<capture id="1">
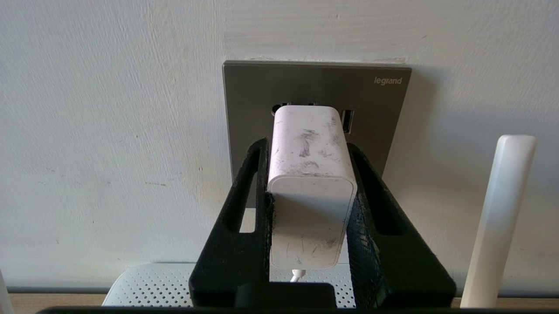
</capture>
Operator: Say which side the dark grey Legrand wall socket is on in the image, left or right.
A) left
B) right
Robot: B
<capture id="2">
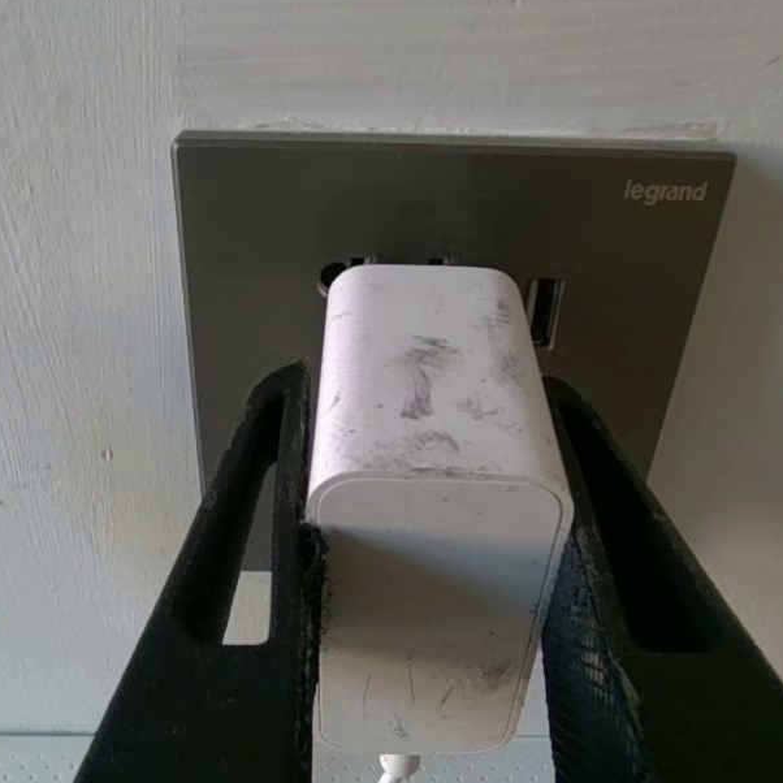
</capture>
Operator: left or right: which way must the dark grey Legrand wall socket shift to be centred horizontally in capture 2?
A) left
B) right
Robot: A
